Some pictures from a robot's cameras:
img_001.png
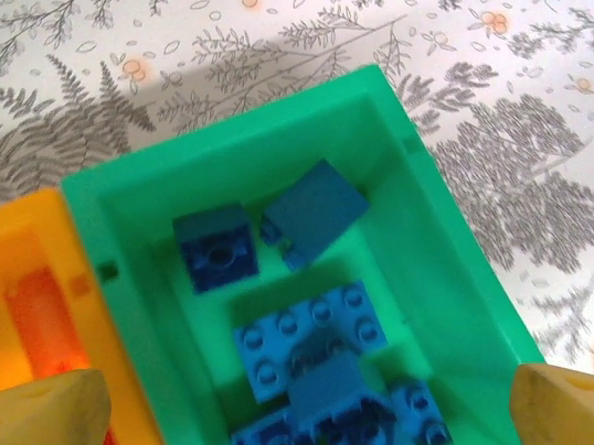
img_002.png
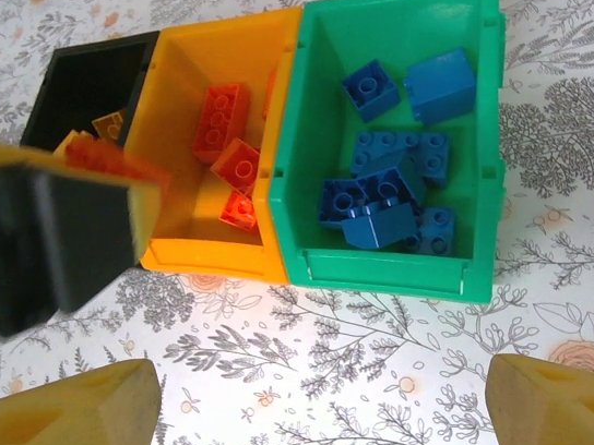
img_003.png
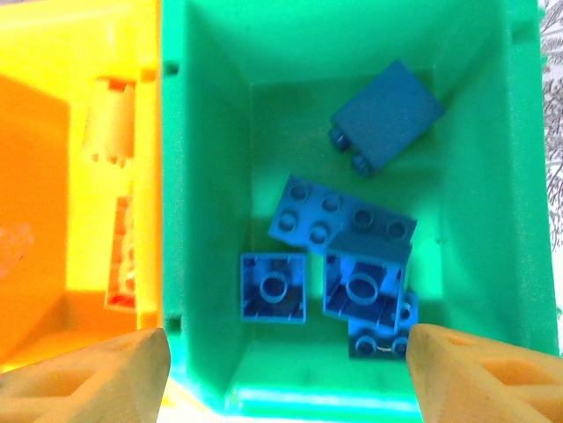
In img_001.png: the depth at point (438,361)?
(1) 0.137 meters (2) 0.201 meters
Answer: 2
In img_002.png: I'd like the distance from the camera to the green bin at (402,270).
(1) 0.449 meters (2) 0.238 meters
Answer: 2
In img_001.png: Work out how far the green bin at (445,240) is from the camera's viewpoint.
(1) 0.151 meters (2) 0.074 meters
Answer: 1
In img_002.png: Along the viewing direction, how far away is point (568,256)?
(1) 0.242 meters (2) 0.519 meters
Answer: 1
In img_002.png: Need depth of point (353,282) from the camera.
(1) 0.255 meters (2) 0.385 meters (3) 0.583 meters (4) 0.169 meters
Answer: 1
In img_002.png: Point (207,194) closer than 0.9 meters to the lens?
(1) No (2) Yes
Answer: 2
